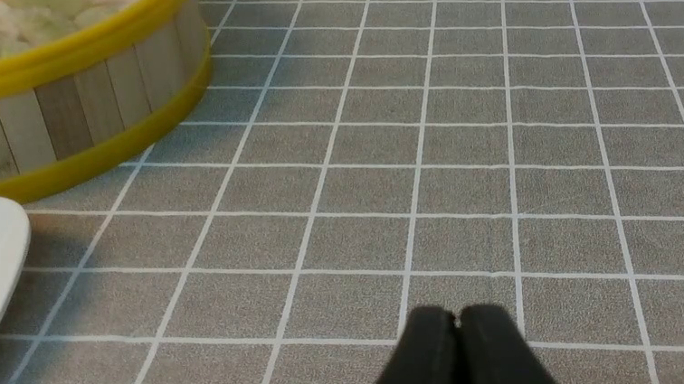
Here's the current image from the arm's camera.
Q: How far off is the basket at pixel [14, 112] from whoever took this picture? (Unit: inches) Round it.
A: Roughly 15 in
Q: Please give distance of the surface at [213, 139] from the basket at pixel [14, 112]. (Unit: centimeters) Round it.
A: Roughly 10 cm
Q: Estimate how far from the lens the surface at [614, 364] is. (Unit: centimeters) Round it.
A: Roughly 30 cm
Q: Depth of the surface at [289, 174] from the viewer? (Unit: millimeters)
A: Roughly 416 mm
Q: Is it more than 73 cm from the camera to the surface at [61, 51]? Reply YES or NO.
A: NO
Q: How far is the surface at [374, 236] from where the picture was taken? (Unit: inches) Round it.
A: Roughly 15 in
